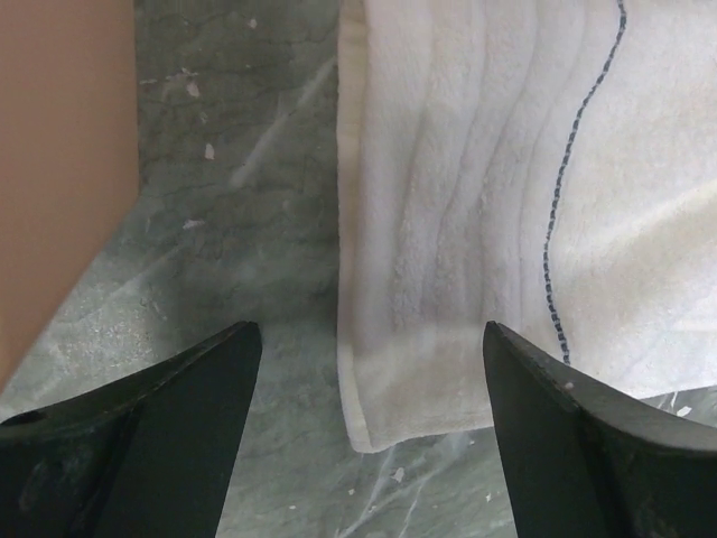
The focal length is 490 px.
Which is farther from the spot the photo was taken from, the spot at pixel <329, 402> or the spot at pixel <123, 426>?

spot at pixel <329, 402>

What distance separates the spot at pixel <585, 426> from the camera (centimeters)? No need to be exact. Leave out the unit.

7

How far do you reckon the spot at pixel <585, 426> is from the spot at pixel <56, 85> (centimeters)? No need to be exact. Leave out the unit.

9

